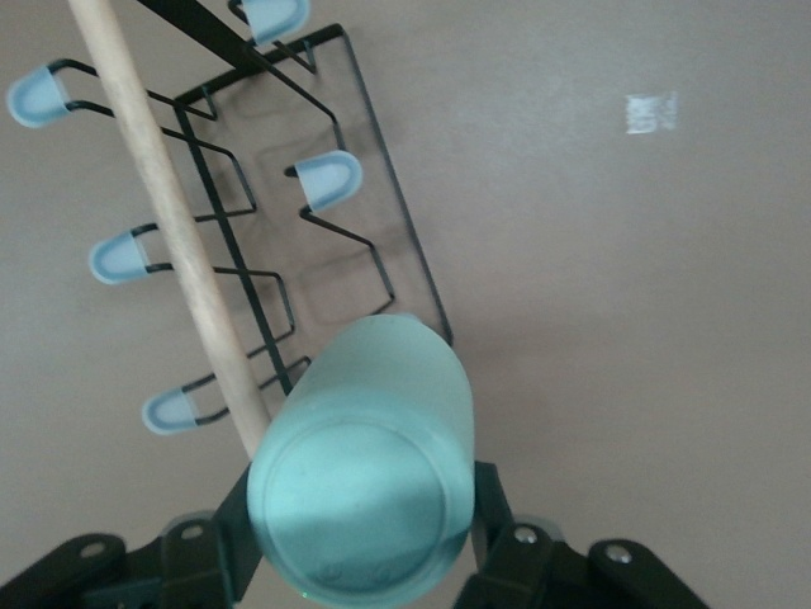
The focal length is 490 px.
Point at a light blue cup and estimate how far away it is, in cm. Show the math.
Pixel: (361, 478)
Opposite edges: (254, 461), (473, 461)
Size in pixels = 473 − 254 = 219 px
True size ≈ 5.4 cm
Distance = focal length × true size ÷ size in pixels = 490 × 5.4 ÷ 219 = 12.1 cm
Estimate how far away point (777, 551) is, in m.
0.34
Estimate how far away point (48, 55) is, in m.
0.36
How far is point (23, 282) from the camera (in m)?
0.39
